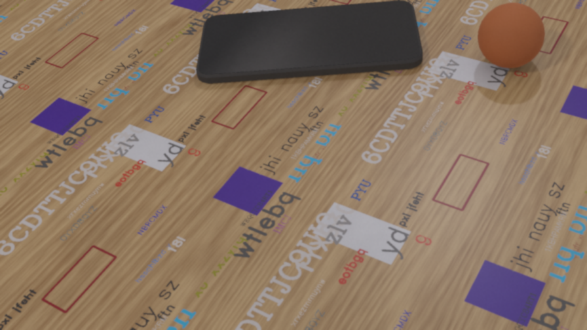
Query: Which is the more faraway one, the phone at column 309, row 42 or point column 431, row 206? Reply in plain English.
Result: The phone at column 309, row 42 is deeper.
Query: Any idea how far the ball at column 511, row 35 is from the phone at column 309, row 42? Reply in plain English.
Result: Just about 5.5 inches.
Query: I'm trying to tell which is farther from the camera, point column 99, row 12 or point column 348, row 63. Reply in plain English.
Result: That's point column 99, row 12.
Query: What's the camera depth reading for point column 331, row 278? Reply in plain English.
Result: 14.8 inches, roughly.
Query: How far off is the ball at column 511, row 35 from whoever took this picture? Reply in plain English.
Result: Around 17.8 inches.
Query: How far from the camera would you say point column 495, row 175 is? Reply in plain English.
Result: About 16.4 inches.
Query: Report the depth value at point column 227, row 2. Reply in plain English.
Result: I'd say 22.6 inches.
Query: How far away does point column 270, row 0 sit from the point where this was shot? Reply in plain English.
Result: The depth is 22.5 inches.
